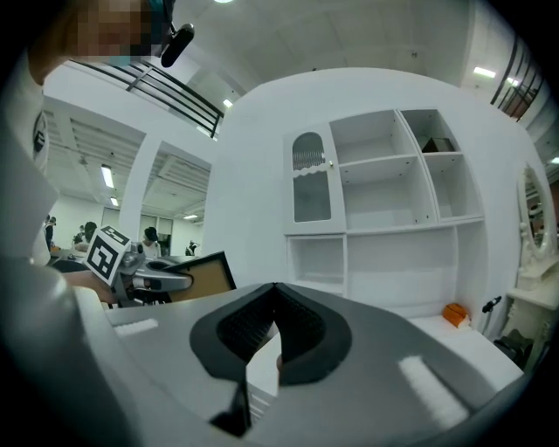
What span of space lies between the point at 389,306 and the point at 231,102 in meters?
3.927

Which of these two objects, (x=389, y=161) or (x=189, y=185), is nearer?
(x=389, y=161)

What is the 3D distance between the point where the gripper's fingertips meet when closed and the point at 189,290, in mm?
206

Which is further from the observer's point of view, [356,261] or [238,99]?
[238,99]

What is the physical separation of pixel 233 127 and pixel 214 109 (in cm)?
94.2

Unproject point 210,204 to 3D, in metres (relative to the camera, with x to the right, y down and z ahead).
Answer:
(-0.865, -0.194, 1.594)

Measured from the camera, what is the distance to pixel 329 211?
1.875 ft

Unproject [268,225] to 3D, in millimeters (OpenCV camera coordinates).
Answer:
(-68, 48, 1048)

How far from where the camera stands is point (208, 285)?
0.226m

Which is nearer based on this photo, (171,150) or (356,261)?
(356,261)

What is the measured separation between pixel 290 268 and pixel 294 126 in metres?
1.208

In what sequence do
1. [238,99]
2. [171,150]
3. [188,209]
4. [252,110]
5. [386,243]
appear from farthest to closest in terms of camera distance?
[188,209], [238,99], [252,110], [171,150], [386,243]

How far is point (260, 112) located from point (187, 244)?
20.084ft

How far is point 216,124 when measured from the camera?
78.95 inches

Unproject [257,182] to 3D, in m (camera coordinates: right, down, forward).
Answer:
(-0.185, -0.351, 1.196)

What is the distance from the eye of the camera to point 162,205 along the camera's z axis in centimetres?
382.3

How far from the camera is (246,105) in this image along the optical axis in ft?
5.478

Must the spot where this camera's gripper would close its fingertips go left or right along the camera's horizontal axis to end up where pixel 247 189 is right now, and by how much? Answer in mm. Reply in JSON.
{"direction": "left", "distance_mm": 279}

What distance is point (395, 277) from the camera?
55.5 centimetres

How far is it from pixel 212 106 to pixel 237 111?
2.308ft

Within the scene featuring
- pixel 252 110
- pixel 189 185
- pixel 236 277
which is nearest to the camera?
pixel 236 277

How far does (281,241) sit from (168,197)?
159.67 inches

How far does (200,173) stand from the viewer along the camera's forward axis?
2.261 m

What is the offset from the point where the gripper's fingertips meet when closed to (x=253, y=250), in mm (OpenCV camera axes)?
(-190, 204, 981)

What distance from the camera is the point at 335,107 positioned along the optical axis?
88.8cm

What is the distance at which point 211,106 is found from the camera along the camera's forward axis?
6.264 feet

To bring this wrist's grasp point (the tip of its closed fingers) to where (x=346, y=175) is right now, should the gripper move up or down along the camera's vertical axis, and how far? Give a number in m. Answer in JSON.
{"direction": "up", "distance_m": 0.295}
